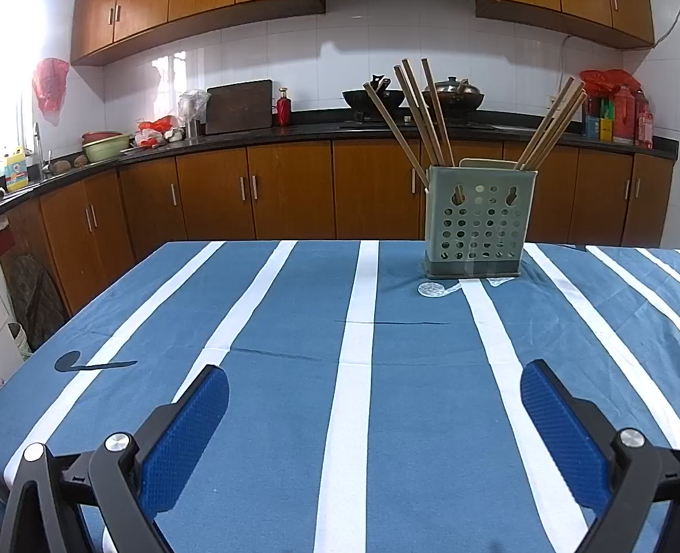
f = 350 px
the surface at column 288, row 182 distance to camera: 147.7 cm
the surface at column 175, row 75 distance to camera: 178.2 cm
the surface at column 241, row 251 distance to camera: 53.4 cm
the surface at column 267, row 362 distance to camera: 29.7 cm
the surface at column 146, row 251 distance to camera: 168.2 cm
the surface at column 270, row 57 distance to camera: 172.2 cm
